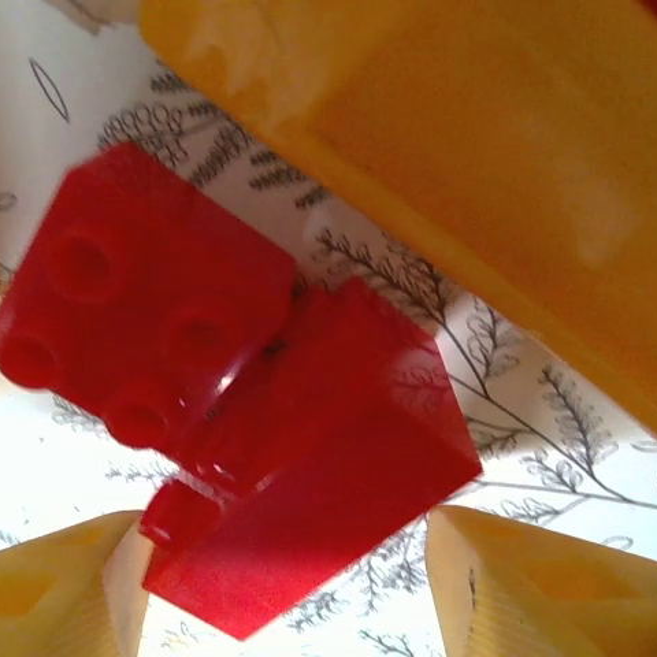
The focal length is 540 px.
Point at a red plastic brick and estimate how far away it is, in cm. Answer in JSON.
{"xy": [336, 438], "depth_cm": 6.1}
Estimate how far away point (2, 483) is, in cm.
11.2
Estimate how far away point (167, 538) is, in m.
0.082
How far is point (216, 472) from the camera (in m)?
0.069
